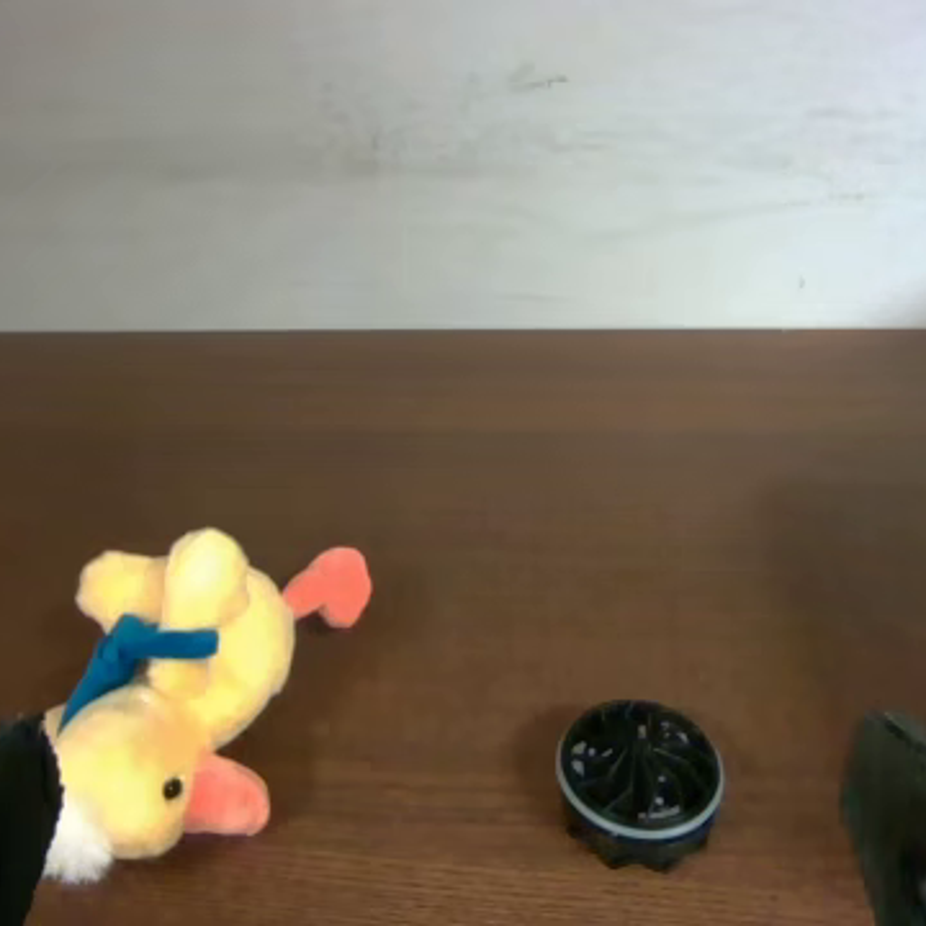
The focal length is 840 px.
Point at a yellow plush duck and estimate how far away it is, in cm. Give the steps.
Pixel: (191, 613)
Opposite edges: (160, 853), (235, 543)
Size in pixels = √((235 − 160)² + (853 − 543)²) = 319 px
Actual size ≈ 9.9 cm
Distance from the camera = focal length × actual size ÷ size in pixels = 840 × 9.9 ÷ 319 = 26.1 cm
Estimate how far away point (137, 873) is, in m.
0.268
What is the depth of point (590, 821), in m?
0.254
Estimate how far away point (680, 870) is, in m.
0.259
